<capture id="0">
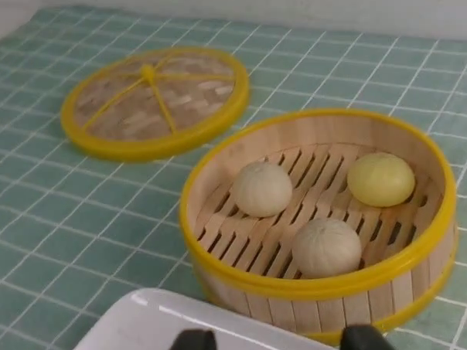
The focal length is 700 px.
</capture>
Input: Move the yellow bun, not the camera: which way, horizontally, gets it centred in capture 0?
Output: left
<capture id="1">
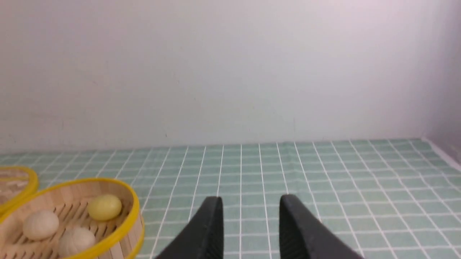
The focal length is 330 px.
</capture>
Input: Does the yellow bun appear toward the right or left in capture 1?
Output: left
